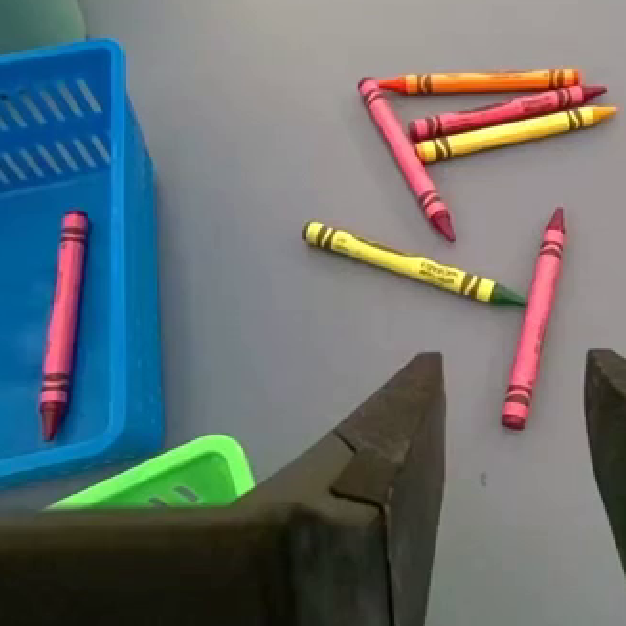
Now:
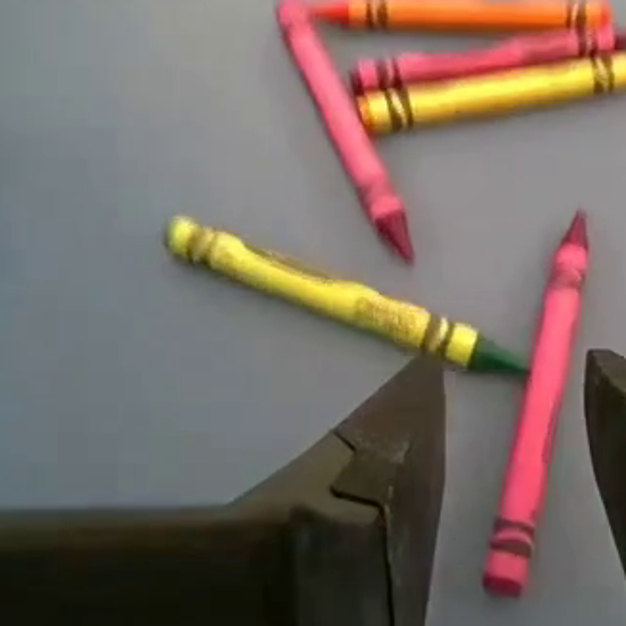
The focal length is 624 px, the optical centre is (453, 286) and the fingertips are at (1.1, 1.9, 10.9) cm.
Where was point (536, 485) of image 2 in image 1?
[532, 366]
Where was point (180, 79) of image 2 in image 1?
[302, 136]
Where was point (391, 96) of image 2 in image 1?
[436, 140]
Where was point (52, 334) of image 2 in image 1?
[243, 292]
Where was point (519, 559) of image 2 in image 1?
[522, 406]
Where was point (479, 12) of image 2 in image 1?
[491, 82]
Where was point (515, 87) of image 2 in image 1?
[517, 128]
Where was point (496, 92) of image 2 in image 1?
[504, 133]
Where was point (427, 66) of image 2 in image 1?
[459, 119]
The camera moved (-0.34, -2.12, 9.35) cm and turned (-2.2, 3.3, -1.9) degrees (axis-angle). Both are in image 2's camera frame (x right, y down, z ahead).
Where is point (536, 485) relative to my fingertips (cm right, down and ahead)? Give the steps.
Match in image 1: (532, 366)
Lens distortion: small
Corrected for the turn = (532, 366) rotated by (2.2, -3.3, 1.9) degrees = (493, 343)
Parallax in y = 343 − 485 = -142 px
Pixels from centre = 343 − 286 = 57 px
Depth = (focal length × move down − pixels from centre × move ahead) ÷ parallax = (624 × (-2.12) − 57 × 9.35) ÷ (-142) = (-1322.88 − 532.95) ÷ (-142) = -1855.83 ÷ (-142) = 13.1 cm
Right of the camera = (x − centre x) × depth ÷ focal length = (536 − 453) × 13.1 ÷ 624 = 1.7 cm
Down from the camera = (y − centre y) × depth ÷ focal length = (485 − 286) × 13.1 ÷ 624 = 4.2 cm
From the fingertips = (right, down, depth) − fingertips = (1.7, 4.2, 13.1) − (1.1, 1.9, 10.9) = (0.6, 2.3, 2.2) cm
Between the fingers? no
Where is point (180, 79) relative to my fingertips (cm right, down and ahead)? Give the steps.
Match in image 1: (302, 136)
Lens distortion: small
Corrected for the turn = (302, 136) rotated by (2.2, -3.3, 1.9) degrees = (267, 102)
Parallax in x = 267 − 180 = 87 px
Pixels from centre = 267 − 453 = -186 px
Depth = (focal length × move right − pixels from centre × move ahead) ÷ parallax = (624 × (-0.34) − (-186) × 9.35) ÷ 87 = (-212.16 − (-1739.1)) ÷ 87 = 1526.94 ÷ 87 = 17.6 cm
Right of the camera = (x − centre x) × depth ÷ focal length = (180 − 453) × 17.6 ÷ 624 = -7.7 cm
Down from the camera = (y − centre y) × depth ÷ focal length = (79 − 286) × 17.6 ÷ 624 = -5.8 cm
From the fingertips = (right, down, depth) − fingertips = (-7.7, -5.8, 17.6) − (1.1, 1.9, 10.9) = (-8.8, -7.7, 6.7) cm
Between the fingers? no
